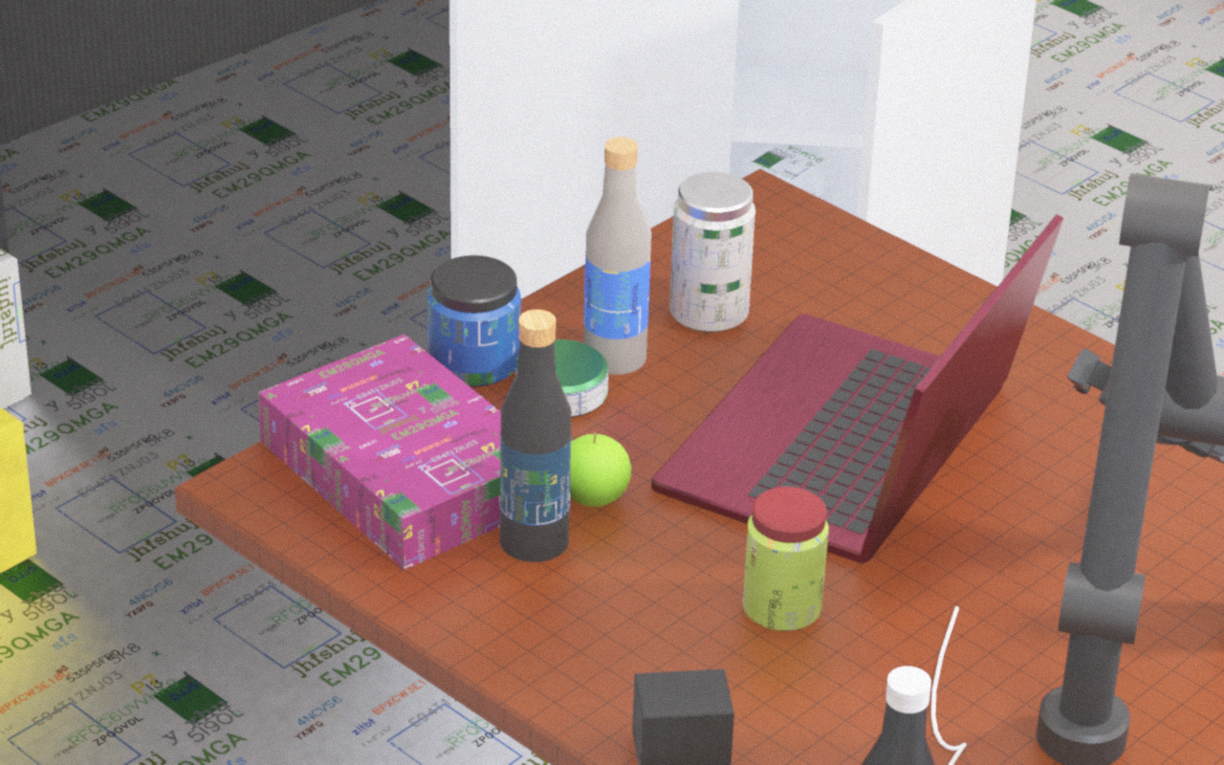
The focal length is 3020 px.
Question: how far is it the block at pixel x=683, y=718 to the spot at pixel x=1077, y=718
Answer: 0.31 metres

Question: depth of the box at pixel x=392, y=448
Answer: 2.63 metres

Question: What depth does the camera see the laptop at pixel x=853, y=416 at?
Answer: 2.76 metres

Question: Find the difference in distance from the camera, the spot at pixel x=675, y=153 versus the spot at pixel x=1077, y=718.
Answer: 1.21 metres

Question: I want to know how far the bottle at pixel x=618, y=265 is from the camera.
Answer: 2.76 metres

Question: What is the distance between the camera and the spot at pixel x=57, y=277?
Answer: 4.40 metres

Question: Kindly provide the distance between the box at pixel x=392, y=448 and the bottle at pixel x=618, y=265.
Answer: 0.29 metres

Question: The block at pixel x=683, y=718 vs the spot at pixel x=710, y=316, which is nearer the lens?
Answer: The block at pixel x=683, y=718

